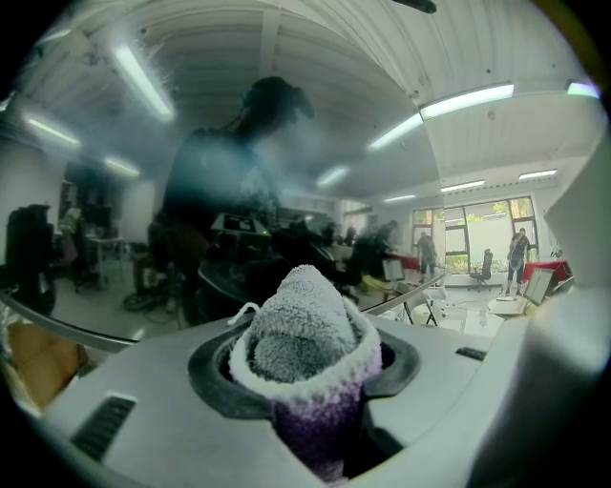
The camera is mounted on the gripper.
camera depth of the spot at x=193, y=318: 3.0 inches
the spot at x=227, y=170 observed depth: 3.5 inches
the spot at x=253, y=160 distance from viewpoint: 3.8 inches
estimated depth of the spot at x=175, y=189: 2.8 inches
